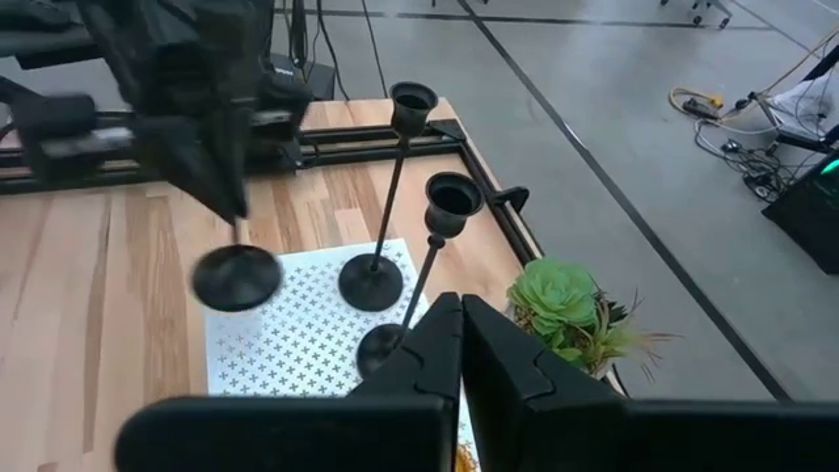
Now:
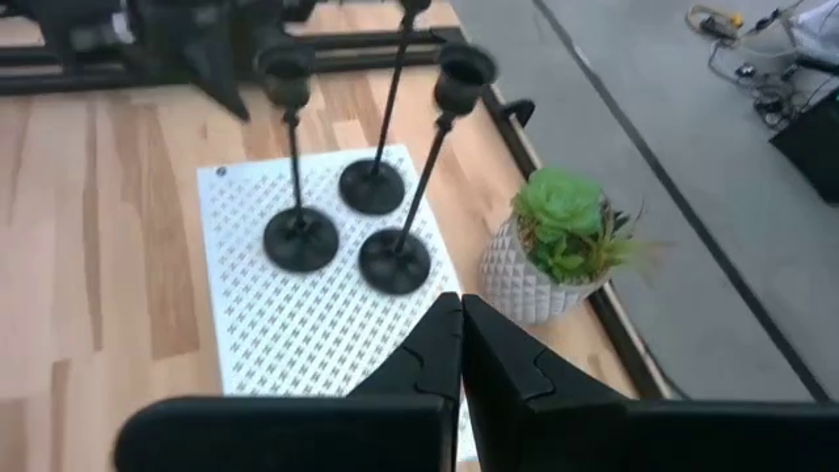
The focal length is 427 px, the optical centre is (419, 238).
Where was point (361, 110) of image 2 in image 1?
[362, 198]
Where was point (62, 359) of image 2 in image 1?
[48, 462]
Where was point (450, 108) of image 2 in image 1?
[439, 230]
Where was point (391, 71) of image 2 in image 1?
[391, 165]
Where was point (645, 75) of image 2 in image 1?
[636, 152]
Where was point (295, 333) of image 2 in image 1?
hidden
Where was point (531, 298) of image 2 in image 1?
hidden
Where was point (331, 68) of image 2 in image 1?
[333, 161]
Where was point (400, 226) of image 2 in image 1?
[399, 322]
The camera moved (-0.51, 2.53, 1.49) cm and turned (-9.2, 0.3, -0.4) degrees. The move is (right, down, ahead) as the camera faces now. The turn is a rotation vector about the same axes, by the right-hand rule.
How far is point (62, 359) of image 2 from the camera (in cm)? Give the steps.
Match in image 1: (48, 462)
Lens distortion: small
Corrected for the turn = (48, 462) rotated by (9.2, -0.3, 0.4) degrees = (68, 379)
Disparity in y = 379 - 359 = 20 px
Pixels from centre = 379 - 238 = 141 px
Depth = (focal length * move down - pixels from centre * move ahead) / disparity = (427 * 2.53 - 141 * 1.49) / 20 = (1080.31 - 210.09) / 20 = 870.22 / 20 = 43.5 cm
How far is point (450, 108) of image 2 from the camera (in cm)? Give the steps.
Match in image 1: (439, 230)
Lens distortion: small
Corrected for the turn = (439, 230) rotated by (9.2, -0.3, 0.4) degrees = (437, 161)
Disparity in y = 161 - 108 = 53 px
Pixels from centre = 161 - 238 = -77 px
Depth = (focal length * move down - pixels from centre * move ahead) / disparity = (427 * 2.53 - (-77) * 1.49) / 53 = (1080.31 - (-114.73)) / 53 = 1195.04 / 53 = 22.5 cm
